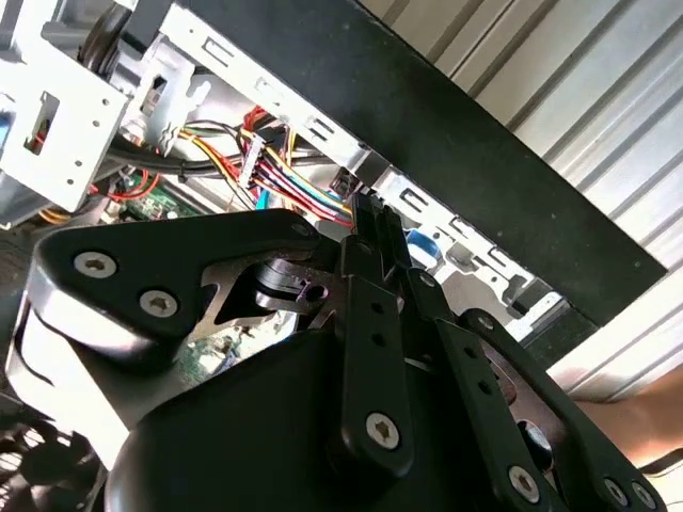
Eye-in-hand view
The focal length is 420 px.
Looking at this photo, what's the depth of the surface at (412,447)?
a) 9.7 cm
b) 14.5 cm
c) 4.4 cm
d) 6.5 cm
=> d)
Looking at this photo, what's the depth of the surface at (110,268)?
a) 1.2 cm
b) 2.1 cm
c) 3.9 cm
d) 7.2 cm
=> d)
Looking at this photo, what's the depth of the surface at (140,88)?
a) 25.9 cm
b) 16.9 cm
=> a)
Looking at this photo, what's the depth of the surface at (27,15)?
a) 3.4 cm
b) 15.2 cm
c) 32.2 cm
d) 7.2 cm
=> b)
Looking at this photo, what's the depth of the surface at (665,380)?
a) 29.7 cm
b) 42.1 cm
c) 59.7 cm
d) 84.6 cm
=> b)
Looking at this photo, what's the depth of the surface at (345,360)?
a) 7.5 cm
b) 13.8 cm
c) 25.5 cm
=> a)
